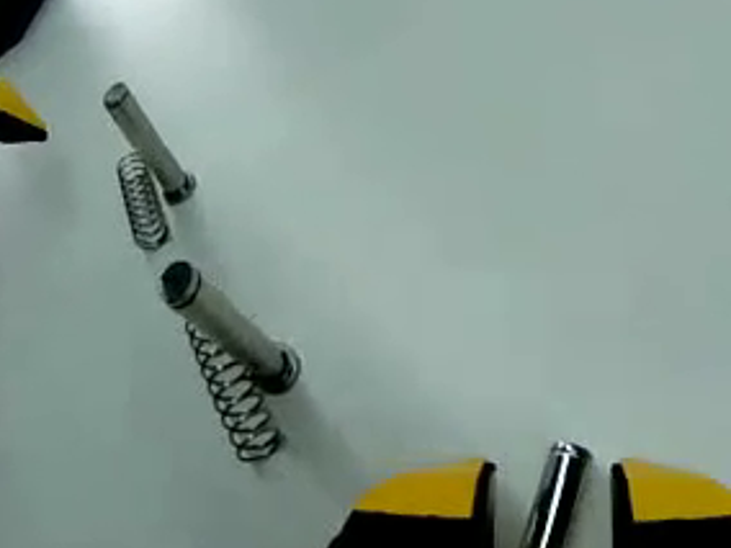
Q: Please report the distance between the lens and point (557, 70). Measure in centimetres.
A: 20.7
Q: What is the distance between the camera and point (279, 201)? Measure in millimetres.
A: 211
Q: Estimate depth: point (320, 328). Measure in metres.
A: 0.178
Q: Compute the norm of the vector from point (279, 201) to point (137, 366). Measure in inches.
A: 3.3
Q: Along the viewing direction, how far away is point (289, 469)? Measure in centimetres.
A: 15.8
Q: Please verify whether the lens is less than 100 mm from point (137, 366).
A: Nope
